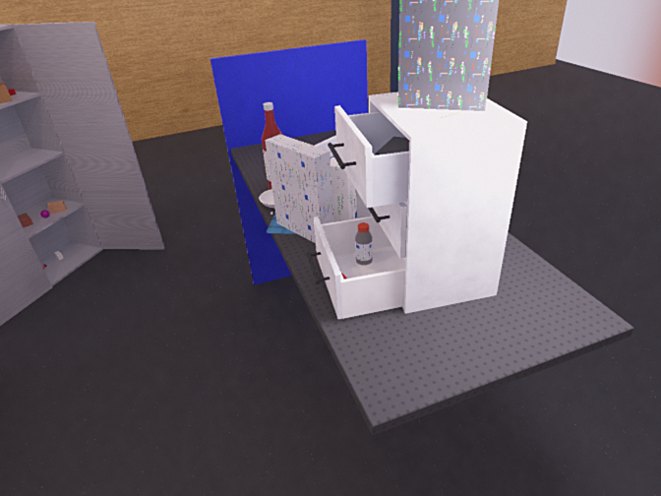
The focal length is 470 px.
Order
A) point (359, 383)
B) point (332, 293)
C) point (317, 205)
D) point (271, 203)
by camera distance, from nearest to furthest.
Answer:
1. point (359, 383)
2. point (332, 293)
3. point (317, 205)
4. point (271, 203)

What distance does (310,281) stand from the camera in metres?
1.235

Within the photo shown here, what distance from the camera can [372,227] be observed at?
50.46 inches

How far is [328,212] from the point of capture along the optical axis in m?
1.332

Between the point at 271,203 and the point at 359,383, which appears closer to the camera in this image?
the point at 359,383

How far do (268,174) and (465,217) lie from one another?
853mm

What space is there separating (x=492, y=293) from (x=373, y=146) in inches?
18.27

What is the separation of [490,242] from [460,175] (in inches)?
7.86

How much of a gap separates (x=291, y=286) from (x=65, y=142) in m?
1.381

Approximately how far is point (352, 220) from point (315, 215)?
0.124 m

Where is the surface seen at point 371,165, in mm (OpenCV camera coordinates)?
(79, -157, 899)

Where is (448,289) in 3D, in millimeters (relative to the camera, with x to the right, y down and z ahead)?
(277, 98, 1099)

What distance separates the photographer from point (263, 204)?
1609 millimetres

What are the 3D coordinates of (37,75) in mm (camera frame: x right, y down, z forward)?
(-1388, -820, 2285)

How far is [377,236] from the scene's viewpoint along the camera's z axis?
130.1 cm

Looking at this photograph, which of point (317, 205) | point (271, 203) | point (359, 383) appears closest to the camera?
point (359, 383)

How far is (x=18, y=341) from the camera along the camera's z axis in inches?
87.37

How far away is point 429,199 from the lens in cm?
95.1

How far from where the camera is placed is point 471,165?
3.050 feet

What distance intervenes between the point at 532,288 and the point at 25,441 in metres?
1.840

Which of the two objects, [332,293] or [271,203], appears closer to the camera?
[332,293]

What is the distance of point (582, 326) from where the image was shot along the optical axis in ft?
3.405
